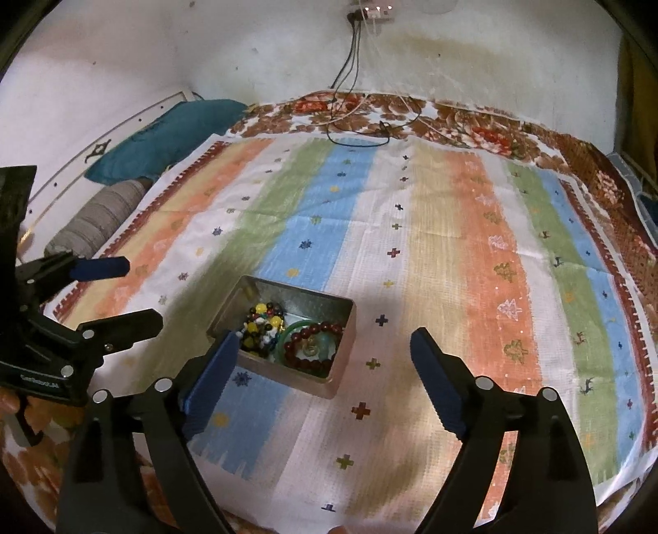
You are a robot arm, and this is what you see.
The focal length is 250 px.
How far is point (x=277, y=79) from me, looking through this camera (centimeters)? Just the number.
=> 85.2
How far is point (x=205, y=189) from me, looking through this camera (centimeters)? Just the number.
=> 57.6
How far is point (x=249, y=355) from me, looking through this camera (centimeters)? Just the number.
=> 22.4
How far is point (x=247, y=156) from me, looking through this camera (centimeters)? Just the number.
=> 67.1
